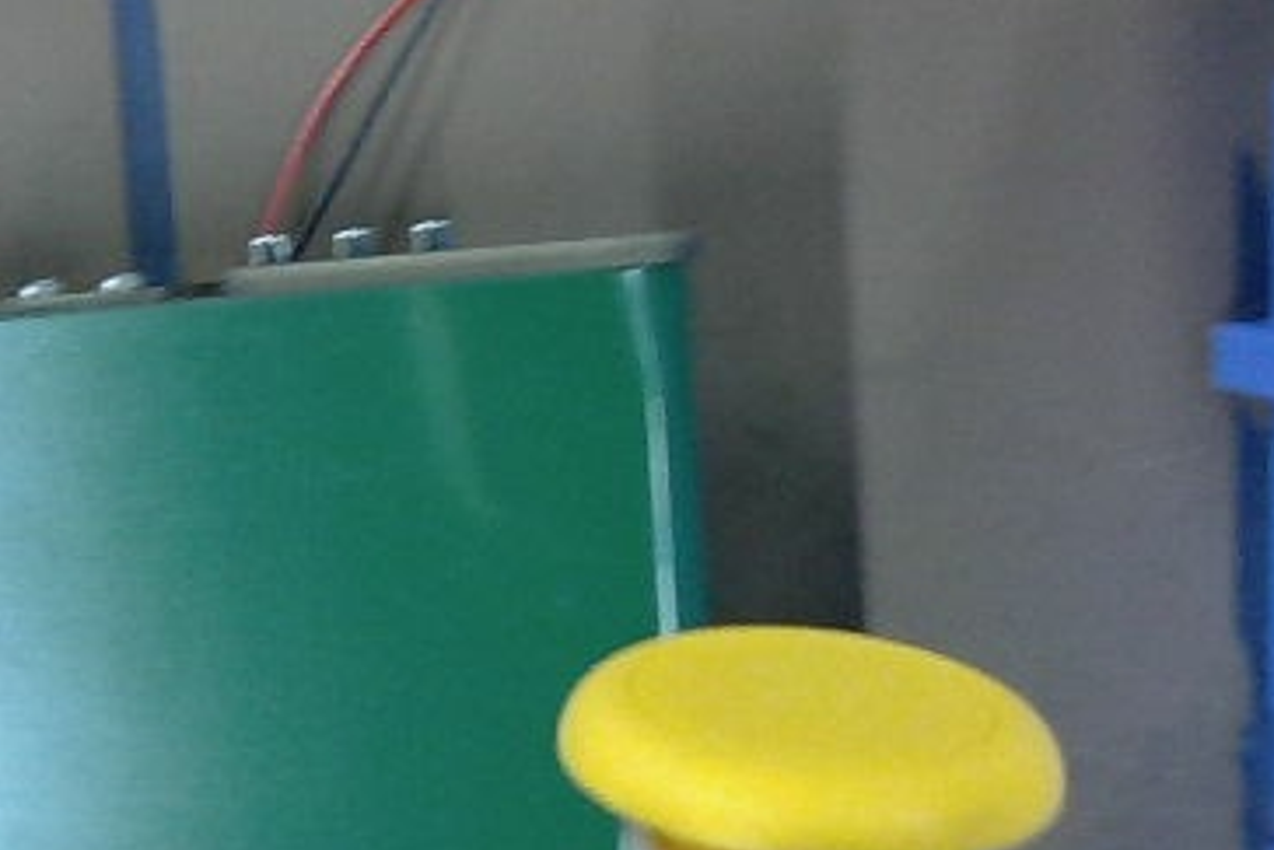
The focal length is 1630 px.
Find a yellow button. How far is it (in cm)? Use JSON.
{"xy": [810, 767], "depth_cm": 13.2}
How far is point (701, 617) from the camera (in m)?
0.295
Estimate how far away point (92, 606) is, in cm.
29.2
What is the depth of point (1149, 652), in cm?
36.4
